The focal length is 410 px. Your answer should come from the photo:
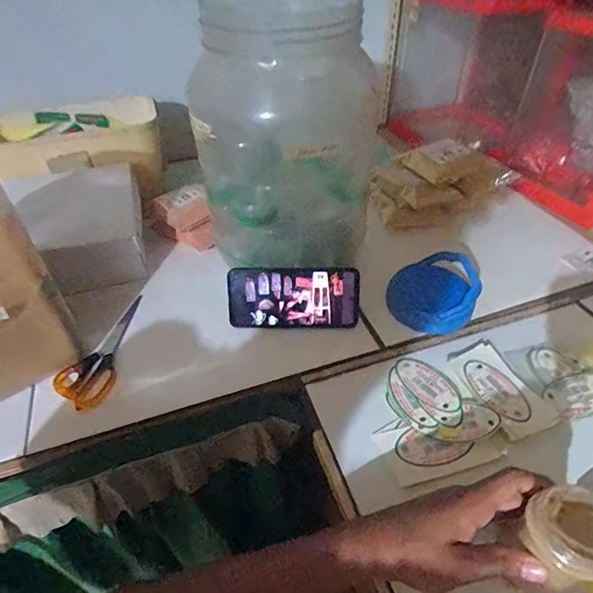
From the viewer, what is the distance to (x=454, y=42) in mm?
876

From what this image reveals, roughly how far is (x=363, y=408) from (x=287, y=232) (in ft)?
0.763

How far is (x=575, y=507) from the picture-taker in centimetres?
28.2

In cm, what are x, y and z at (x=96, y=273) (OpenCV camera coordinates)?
(-27.8, -3.1, 57.1)

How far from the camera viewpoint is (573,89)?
0.628 metres

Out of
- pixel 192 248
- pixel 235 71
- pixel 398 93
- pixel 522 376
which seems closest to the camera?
pixel 235 71

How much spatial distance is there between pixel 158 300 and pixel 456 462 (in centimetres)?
50.4

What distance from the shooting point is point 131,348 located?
505 millimetres

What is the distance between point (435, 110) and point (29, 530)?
1.094 m

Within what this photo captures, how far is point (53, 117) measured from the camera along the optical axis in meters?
0.738

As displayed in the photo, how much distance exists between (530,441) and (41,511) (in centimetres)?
53.7

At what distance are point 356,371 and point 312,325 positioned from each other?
0.081 m

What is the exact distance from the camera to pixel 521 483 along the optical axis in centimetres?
31.5

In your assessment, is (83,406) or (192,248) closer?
(83,406)

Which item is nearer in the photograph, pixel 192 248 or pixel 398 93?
pixel 192 248

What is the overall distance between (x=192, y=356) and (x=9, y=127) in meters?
0.540

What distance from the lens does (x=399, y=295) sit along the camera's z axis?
1.859ft

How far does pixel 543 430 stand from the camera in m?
0.423

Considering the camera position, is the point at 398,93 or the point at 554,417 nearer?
the point at 554,417

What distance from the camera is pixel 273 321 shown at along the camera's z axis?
52.8cm

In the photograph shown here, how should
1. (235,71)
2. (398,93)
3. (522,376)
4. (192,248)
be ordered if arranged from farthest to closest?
1. (398,93)
2. (192,248)
3. (522,376)
4. (235,71)

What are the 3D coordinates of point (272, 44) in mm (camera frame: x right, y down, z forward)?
(-22, -232, 378)

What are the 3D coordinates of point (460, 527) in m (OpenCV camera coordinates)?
(0.122, 0.172, 0.305)
